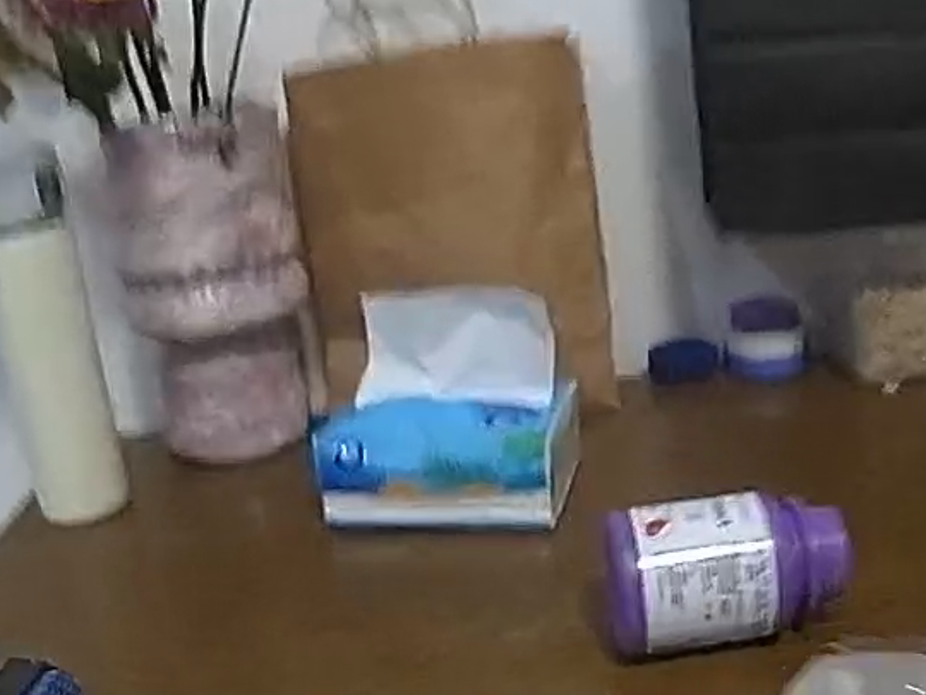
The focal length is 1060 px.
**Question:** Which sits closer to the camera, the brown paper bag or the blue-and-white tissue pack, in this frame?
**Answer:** The blue-and-white tissue pack.

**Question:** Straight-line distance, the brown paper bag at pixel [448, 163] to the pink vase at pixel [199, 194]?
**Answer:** Approximately 17.0 cm.

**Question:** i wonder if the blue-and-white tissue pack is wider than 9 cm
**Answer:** Yes.

